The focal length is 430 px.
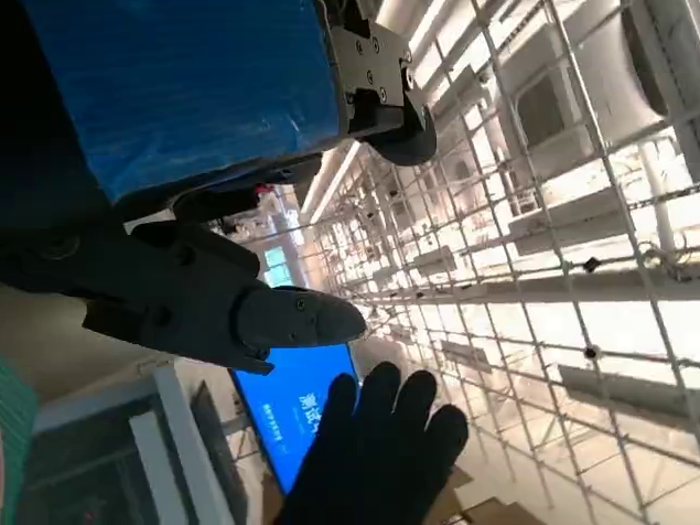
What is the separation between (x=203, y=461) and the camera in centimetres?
102.6

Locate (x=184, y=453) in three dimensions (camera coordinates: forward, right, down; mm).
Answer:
(1014, -391, 453)

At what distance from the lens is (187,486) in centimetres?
101.4

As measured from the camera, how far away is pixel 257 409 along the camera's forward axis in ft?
3.995

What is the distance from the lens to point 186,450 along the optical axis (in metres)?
1.015

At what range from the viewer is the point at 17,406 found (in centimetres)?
47.6

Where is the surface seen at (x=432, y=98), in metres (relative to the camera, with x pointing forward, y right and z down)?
(4.167, 0.798, -1.580)

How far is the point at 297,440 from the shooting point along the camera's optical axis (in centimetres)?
124.9

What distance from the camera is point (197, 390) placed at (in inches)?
45.96

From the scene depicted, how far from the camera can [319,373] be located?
50.32 inches

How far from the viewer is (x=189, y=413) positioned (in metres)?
1.027
